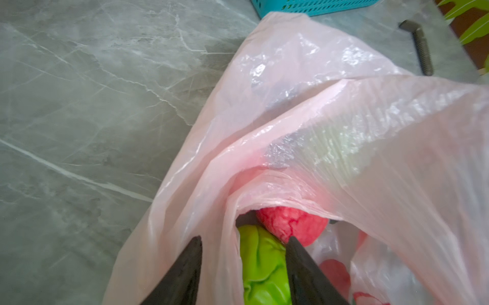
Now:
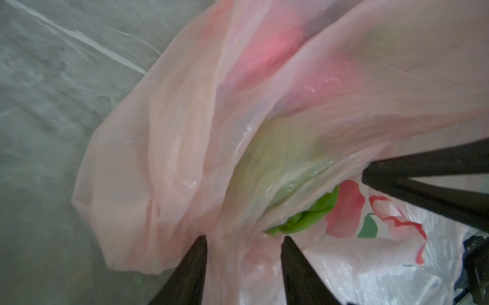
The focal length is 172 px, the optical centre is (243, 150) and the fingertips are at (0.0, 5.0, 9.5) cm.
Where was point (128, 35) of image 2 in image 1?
[142, 175]
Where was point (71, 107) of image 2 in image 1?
[104, 243]
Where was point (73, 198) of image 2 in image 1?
out of view
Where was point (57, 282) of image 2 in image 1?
out of view
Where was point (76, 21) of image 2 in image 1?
[107, 176]
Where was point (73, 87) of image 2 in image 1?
[106, 226]
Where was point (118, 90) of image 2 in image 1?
[136, 221]
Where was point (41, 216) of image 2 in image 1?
out of view
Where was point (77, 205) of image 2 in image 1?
out of view
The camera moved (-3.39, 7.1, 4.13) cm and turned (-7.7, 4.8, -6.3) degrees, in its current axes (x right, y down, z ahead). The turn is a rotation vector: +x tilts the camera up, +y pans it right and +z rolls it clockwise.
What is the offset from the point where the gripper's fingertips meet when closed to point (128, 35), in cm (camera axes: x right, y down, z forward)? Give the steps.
Same point in image 1: (142, 175)
Lens distortion: small, but non-square pixels can throw off triangulation
Estimated depth ≈ 13.1 cm
Right of the camera ≈ -8.8 cm
Down from the camera ≈ -8.3 cm
Offset = (right, down, depth) − fingertips = (-8.8, -8.3, 13.1) − (0.0, 5.0, 9.5) = (-8.8, -13.3, 3.6) cm
Between the fingers? no
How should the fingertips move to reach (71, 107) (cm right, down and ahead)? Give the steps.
Same point in image 1: (104, 243)
Lens distortion: small, but non-square pixels can throw off triangulation
Estimated depth ≈ 11.4 cm
Right of the camera ≈ -11.5 cm
Down from the camera ≈ -2.7 cm
Offset = (right, down, depth) − fingertips = (-11.5, -2.7, 11.4) − (0.0, 5.0, 9.5) = (-11.5, -7.7, 1.9) cm
Between the fingers? no
